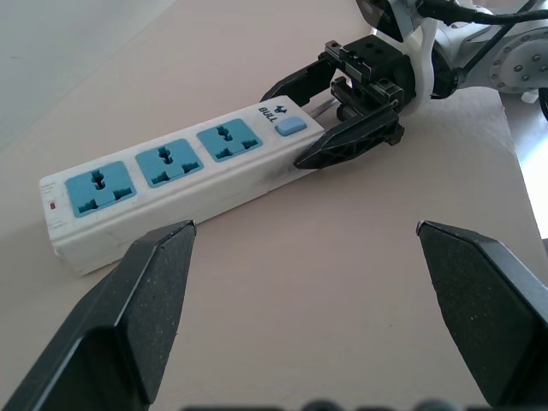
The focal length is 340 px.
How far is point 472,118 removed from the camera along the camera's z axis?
1.030 ft

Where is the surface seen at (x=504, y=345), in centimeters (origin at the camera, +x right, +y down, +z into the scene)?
(4.5, 2.7, 6.6)

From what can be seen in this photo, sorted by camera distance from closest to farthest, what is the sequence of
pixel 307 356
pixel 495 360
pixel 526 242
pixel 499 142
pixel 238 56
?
pixel 495 360 → pixel 307 356 → pixel 526 242 → pixel 499 142 → pixel 238 56

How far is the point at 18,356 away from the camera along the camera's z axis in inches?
7.04

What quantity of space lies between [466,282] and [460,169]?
8.83 inches

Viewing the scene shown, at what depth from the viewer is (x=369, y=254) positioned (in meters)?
0.22

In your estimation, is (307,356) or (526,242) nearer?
(307,356)

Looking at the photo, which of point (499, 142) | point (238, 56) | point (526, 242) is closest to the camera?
point (526, 242)

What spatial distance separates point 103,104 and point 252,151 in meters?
0.20

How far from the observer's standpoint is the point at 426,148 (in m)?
0.29

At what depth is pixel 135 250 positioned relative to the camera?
76 mm

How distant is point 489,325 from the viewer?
0.07 m

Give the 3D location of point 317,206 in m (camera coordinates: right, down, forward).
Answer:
(0.031, 0.000, 0.244)

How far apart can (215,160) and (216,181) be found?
0.01 m

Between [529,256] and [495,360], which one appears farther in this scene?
[529,256]

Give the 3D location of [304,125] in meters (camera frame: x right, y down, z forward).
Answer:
(0.020, -0.055, 0.231)

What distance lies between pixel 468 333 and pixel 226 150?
17.4 centimetres

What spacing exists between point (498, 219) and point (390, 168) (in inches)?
3.32

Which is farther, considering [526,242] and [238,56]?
[238,56]

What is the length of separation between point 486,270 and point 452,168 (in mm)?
228

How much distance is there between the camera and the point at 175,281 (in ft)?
0.28

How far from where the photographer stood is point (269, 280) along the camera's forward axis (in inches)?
8.12

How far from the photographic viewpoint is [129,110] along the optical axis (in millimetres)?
317
